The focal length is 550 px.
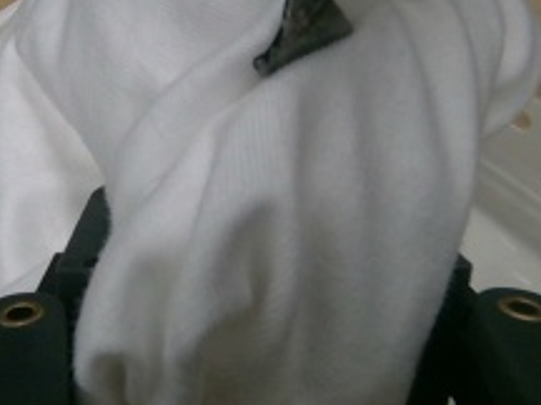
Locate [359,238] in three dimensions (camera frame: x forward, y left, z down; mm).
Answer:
(69, -10, 4)

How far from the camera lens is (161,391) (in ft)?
0.213

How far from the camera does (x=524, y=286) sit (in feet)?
0.677

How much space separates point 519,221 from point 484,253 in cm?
1.8

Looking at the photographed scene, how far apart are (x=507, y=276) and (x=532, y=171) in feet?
0.132

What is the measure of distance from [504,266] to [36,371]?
18.8 centimetres

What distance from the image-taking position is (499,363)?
2.66 inches

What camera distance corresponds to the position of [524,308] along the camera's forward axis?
7.8 cm

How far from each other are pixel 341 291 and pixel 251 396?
0.018 m

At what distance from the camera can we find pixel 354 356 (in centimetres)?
7.1

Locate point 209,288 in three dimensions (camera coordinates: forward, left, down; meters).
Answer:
(0.061, 0.007, 0.010)

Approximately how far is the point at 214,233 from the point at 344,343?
2.3 centimetres

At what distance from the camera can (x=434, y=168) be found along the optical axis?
0.236 feet

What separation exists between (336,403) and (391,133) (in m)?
0.035

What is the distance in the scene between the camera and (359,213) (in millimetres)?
68

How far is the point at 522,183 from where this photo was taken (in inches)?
8.58

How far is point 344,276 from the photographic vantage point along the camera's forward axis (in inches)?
2.71

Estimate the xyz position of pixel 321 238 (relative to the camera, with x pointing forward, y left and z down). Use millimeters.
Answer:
(67, -6, 4)
